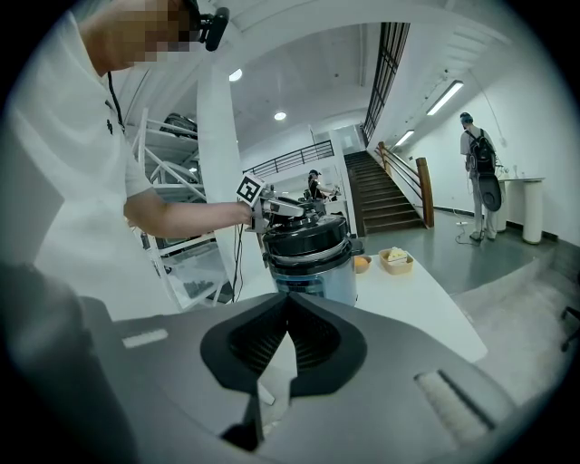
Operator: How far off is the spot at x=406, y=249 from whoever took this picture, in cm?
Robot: 151.2
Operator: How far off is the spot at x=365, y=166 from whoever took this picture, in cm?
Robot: 428.0
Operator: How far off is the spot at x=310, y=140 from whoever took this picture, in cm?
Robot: 596.9
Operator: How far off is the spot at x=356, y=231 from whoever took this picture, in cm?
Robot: 245.8
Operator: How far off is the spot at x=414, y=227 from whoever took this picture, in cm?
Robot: 208.4
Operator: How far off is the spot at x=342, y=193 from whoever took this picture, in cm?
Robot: 290.2
